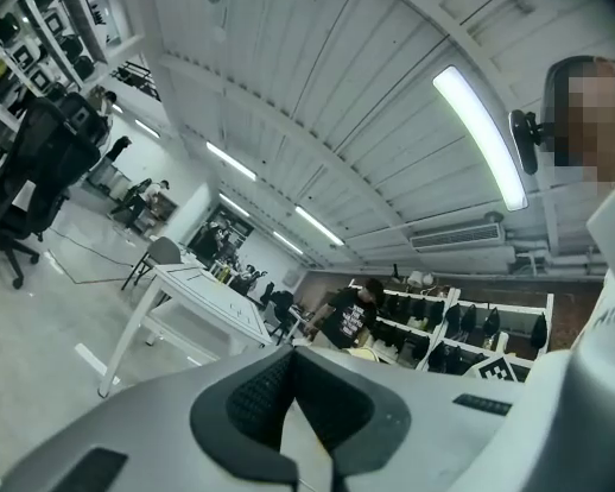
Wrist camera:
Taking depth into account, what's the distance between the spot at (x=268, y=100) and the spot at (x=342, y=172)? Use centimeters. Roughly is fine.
145

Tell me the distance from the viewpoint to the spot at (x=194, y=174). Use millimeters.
4054

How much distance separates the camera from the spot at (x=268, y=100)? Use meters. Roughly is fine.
2.10

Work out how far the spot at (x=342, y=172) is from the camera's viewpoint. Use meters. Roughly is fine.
2.42

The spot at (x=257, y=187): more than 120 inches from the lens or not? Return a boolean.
True

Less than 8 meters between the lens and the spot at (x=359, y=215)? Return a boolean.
True

